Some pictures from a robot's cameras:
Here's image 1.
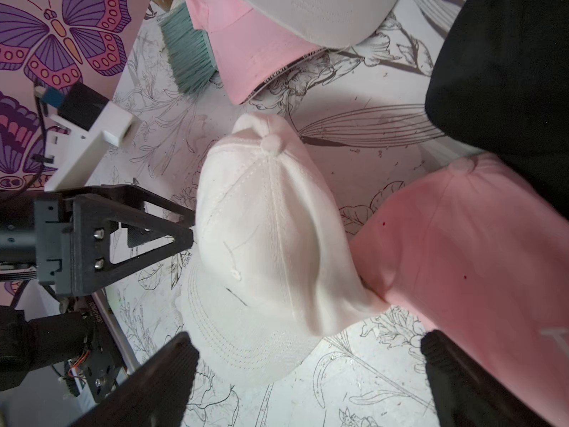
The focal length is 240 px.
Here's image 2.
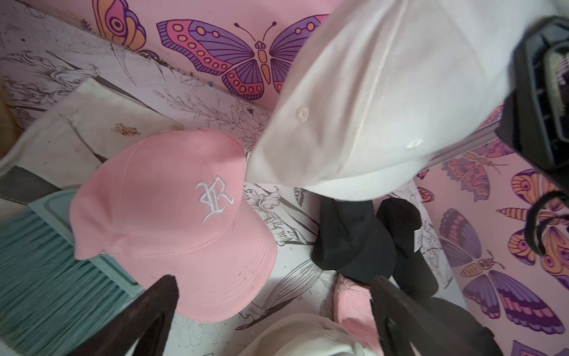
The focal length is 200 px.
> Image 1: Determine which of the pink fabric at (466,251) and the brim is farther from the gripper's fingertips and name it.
brim
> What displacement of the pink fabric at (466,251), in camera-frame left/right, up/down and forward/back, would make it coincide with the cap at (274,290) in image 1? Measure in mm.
left 123, down 16, back 28
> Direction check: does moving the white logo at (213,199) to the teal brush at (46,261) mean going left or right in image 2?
left
